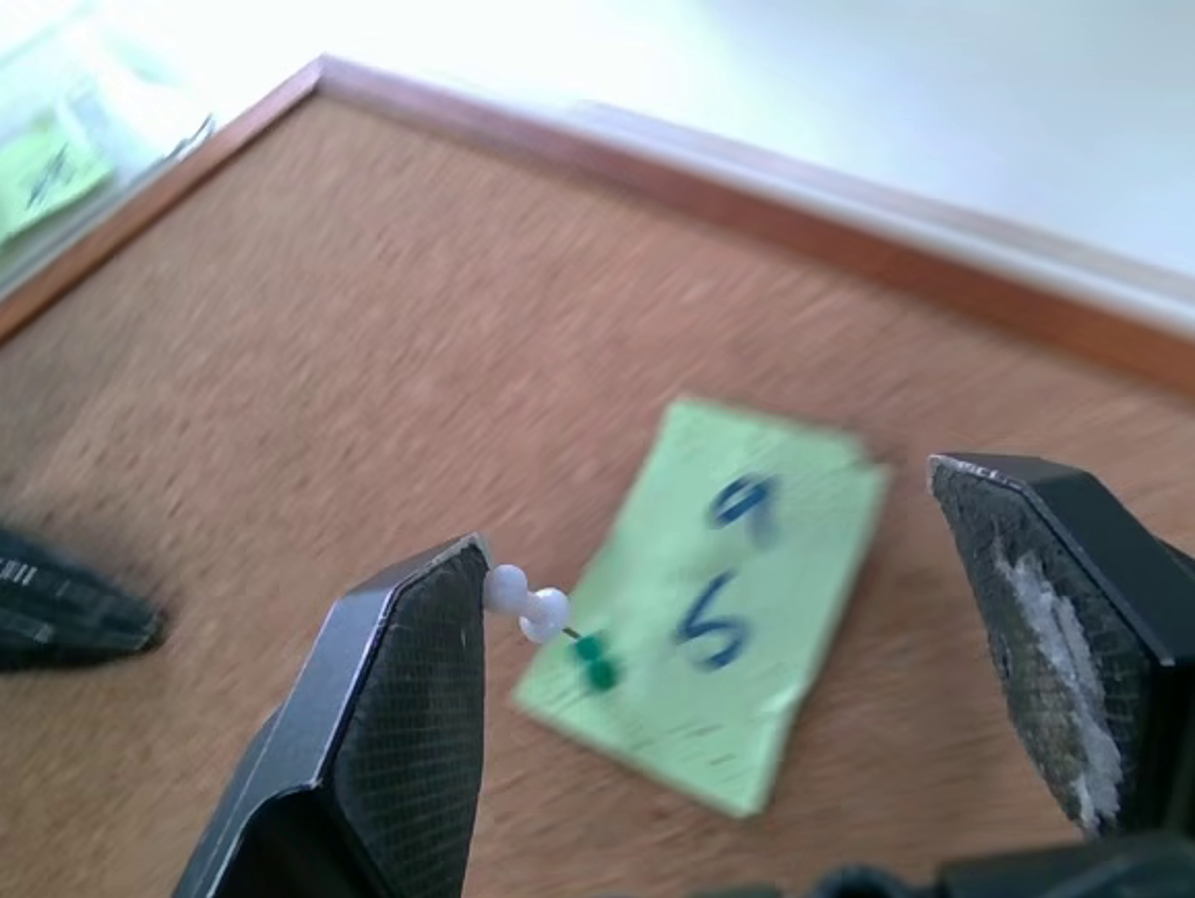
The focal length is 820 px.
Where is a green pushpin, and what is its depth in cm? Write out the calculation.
Position in the image: (590, 646)
Edges: (584, 635), (607, 690)
Span in the image = √((607 − 584)² + (690 − 635)²) = 60 px
Real span ≈ 1.2 cm
Depth = focal length × real span / span in the image = 820 × 1.2 / 60 = 16.4 cm
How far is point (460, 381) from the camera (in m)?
0.213
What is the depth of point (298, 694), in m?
0.069
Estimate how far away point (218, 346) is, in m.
0.234
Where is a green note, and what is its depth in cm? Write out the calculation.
Position in the image: (718, 580)
Edges: (632, 763), (800, 426)
Span in the image = √((800 − 632)² + (763 − 426)²) = 377 px
Real span ≈ 8.4 cm
Depth = focal length × real span / span in the image = 820 × 8.4 / 377 = 18.3 cm
